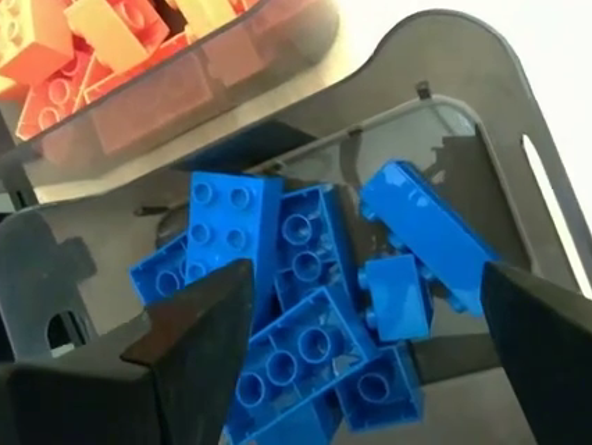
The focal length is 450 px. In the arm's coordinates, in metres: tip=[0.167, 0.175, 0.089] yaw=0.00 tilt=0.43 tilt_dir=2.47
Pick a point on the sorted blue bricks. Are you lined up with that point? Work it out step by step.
Sorted blue bricks: pixel (288, 308)
Where the gripper would land: (419, 232)
Gap right in the picture ≈ -0.054 m
Gap up in the picture ≈ -0.035 m
Picture right, in the arm's axes = (cos(yaw), sin(yaw)) = (cos(0.00), sin(0.00)) = (1.000, 0.000)
Picture up, in the arm's axes = (-sin(yaw), cos(yaw)) = (0.000, 1.000)
Move = gap right * picture right + gap up * picture up = -0.054 * (1.000, 0.000) + (-0.035) * (0.000, 1.000) = (-0.054, -0.035) m
Target = tip + move = (0.167, 0.175) + (-0.054, -0.035) = (0.113, 0.140) m
Length of the move = sqrt((-0.054)^2 + (-0.035)^2) = 0.064 m
Lined up (within 0.02 m)? 0.064 >= 0.02, so no
